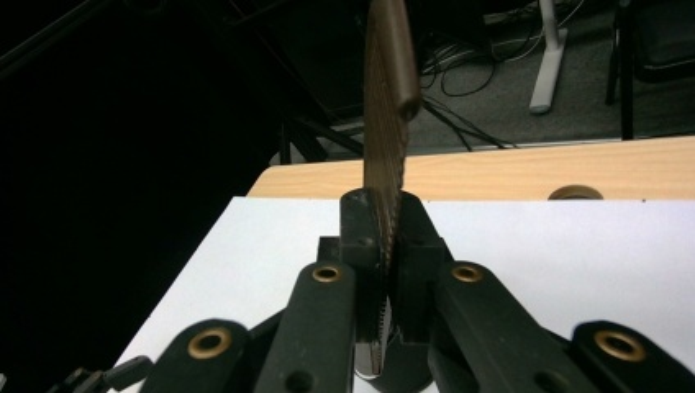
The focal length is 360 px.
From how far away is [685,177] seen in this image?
0.32 meters

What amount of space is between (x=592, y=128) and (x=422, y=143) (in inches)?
24.49

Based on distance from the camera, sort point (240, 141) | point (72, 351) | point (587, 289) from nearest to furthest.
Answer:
point (587, 289), point (72, 351), point (240, 141)

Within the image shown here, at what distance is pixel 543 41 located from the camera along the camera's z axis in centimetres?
155.8

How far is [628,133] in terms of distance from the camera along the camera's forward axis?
831mm

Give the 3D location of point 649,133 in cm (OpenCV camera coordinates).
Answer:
(90.8, -18.7, 105.8)

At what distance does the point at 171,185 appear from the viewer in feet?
4.26

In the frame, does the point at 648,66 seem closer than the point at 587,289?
No

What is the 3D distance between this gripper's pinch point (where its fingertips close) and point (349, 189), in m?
0.44

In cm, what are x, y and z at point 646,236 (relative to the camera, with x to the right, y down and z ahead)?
(24.2, 3.3, 28.6)

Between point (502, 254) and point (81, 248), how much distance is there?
4.000ft

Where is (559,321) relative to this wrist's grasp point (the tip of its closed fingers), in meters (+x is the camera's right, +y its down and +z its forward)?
(0.159, 0.093, 0.166)

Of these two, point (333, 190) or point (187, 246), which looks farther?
point (187, 246)

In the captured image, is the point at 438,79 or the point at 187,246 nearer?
the point at 187,246

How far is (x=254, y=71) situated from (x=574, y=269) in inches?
53.20

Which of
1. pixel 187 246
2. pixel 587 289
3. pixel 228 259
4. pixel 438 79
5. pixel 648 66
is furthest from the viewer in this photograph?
pixel 438 79

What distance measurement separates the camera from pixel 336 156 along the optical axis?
1.83 m

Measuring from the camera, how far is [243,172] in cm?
156.1

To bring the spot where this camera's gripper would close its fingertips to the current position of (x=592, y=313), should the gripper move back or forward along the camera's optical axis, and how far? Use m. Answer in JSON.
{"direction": "forward", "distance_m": 0.158}

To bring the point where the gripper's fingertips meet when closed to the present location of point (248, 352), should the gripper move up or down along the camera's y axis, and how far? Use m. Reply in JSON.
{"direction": "down", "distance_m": 0.019}

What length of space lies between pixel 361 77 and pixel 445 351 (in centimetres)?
163.9

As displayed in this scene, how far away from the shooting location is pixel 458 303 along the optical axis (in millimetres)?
65

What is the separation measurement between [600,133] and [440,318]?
1.33 metres

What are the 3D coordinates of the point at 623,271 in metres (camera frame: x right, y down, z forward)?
(0.218, 0.059, 0.278)

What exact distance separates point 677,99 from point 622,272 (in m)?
1.19

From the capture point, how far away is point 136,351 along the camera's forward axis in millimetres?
517

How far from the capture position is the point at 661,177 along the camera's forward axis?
1.090 feet
